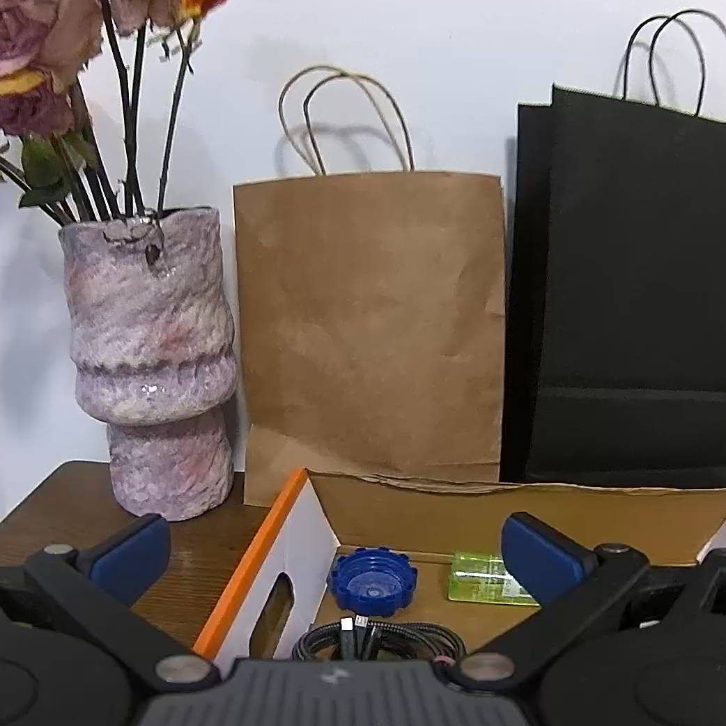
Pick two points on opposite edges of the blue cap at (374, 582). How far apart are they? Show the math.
Physical span ≈ 5.4 cm
Endpoints: (329, 582), (416, 582)
Apparent span = 416 - 329 = 87 px
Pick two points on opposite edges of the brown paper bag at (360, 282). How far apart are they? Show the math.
Physical span ≈ 20.4 cm
Endpoints: (239, 287), (504, 277)
Apparent span = √((504 - 239)² + (287 - 277)²) = 265 px
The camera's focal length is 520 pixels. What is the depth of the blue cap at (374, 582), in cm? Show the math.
Depth = focal length × physical span / apparent span = 520 × 5.4 / 87 = 32.3 cm
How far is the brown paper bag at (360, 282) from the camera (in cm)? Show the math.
Depth = focal length × physical span / apparent span = 520 × 20.4 / 265 = 40.0 cm
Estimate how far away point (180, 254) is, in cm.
33.3
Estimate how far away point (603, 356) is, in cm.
31.6
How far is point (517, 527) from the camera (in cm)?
12.5
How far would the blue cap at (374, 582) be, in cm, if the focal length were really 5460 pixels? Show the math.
Depth = focal length × physical span / apparent span = 5460 × 5.4 / 87 = 338.9 cm
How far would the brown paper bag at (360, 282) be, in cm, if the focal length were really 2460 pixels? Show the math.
Depth = focal length × physical span / apparent span = 2460 × 20.4 / 265 = 189.4 cm
